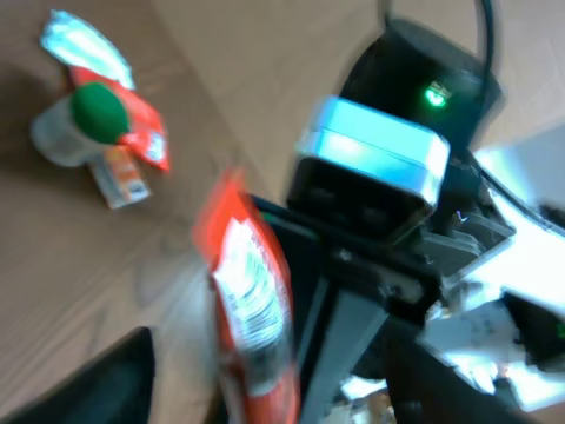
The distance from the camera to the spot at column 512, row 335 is 400 mm.
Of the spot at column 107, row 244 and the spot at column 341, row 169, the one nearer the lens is the spot at column 341, row 169.
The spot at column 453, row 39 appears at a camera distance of 766 mm.
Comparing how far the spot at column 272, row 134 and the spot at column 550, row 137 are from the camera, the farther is the spot at column 550, row 137.
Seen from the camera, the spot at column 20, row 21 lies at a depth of 457 mm.
